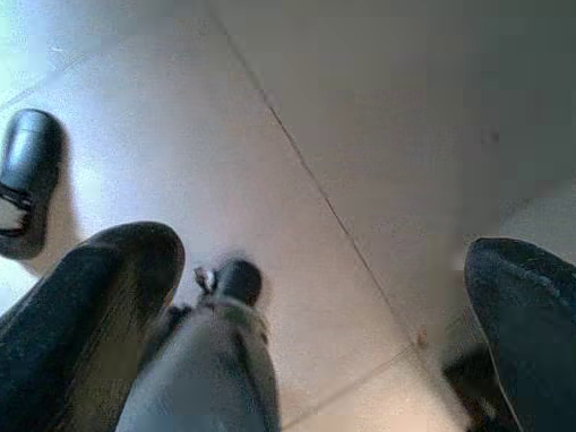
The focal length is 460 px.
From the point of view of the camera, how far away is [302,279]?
24.13 inches

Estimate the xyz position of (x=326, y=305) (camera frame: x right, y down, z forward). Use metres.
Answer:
(0.052, 0.122, 0.622)

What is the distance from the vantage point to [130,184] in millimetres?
576

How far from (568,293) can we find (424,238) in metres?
0.555

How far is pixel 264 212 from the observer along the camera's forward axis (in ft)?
1.941

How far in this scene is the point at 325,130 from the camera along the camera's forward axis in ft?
1.890

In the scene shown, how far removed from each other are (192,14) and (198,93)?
9.3 cm

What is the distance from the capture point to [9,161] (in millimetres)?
560

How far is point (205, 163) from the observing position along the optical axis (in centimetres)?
57.6

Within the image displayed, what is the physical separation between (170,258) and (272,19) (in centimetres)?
51.3

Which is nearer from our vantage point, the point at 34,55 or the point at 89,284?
the point at 89,284

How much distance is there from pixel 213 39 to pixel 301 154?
176 mm

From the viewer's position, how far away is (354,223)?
60.1 centimetres

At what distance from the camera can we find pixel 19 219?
543 mm

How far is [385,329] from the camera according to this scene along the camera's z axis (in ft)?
2.075

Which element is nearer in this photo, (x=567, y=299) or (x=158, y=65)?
(x=567, y=299)

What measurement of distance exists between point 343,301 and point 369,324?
50mm

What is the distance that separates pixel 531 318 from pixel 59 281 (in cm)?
7.5

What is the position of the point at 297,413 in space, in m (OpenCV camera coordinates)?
(0.013, 0.278, 0.645)

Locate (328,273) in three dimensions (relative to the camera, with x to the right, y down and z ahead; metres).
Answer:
(0.054, 0.076, 0.613)

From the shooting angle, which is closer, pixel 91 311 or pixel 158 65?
pixel 91 311
